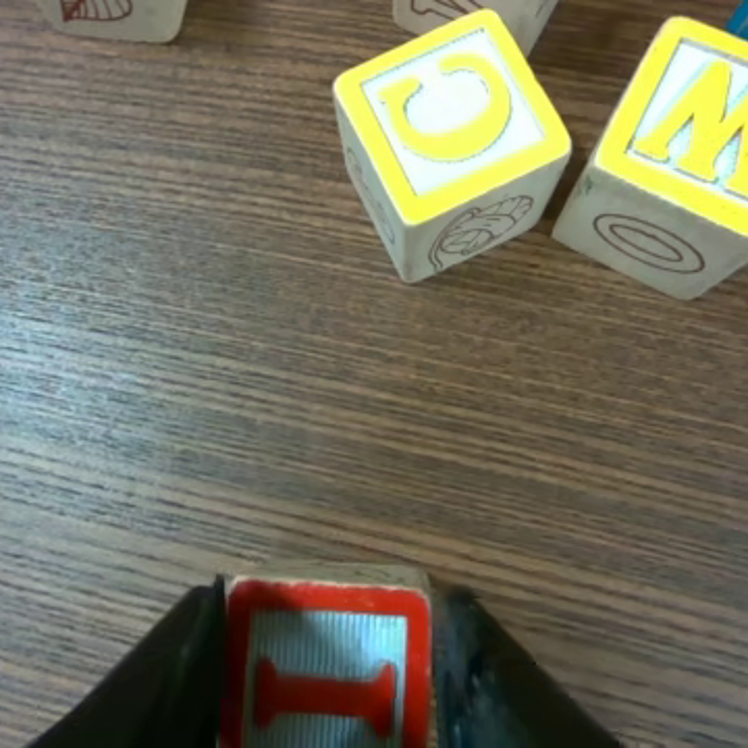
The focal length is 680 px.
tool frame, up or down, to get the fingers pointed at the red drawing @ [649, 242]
up
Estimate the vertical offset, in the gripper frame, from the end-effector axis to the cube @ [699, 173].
up by 5.6 centimetres
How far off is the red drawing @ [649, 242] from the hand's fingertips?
8.1 centimetres
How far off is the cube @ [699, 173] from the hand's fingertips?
8.6 centimetres
